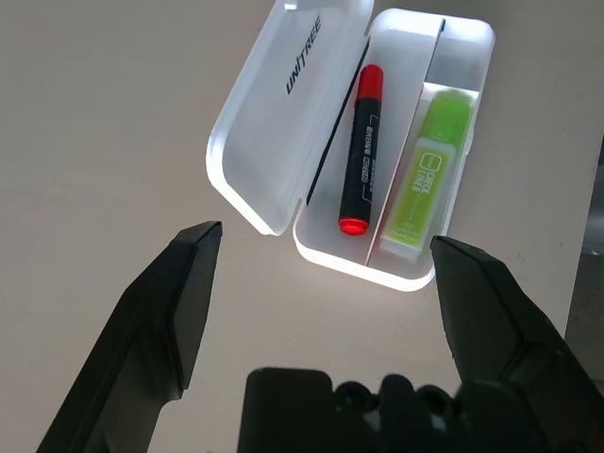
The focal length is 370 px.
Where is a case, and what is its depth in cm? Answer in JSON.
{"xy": [277, 145], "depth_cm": 19.5}
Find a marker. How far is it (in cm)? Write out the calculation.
Pixel: (355, 207)
Opposite edges: (349, 148), (375, 151)
Apparent size = sqrt((375 - 349)^2 + (151 - 148)^2) = 26 px
Physical size: about 1.6 cm
Distance from the camera = focal length * physical size / apparent size = 370 * 1.6 / 26 = 22.8 cm
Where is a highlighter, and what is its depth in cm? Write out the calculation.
Pixel: (437, 151)
Opposite edges: (409, 166), (447, 180)
Apparent size = sqrt((447 - 409)^2 + (180 - 166)^2) = 40 px
Physical size: about 2.4 cm
Distance from the camera = focal length * physical size / apparent size = 370 * 2.4 / 40 = 22.2 cm
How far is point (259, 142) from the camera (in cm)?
17.7
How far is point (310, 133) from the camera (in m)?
0.228
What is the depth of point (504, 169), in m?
0.231
